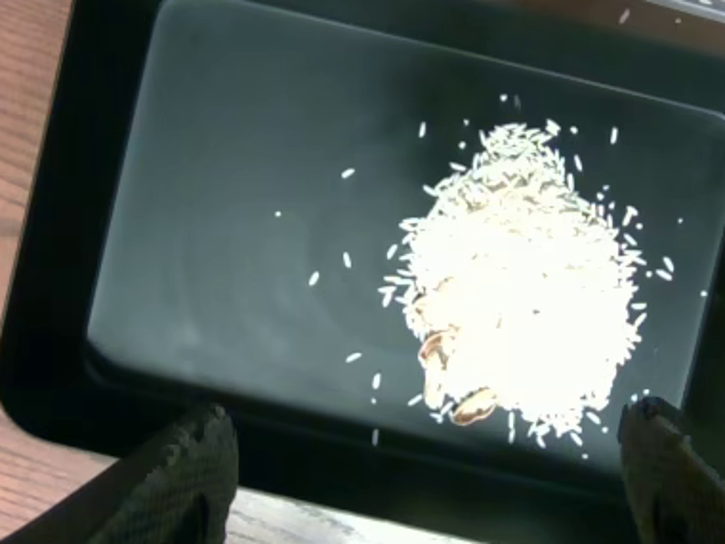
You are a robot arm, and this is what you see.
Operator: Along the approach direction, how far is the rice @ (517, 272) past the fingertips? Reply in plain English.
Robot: Around 146 mm forward.
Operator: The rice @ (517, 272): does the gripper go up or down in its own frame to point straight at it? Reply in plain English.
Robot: Go down.
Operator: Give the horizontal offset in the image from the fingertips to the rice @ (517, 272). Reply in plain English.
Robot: 39 mm right or so.
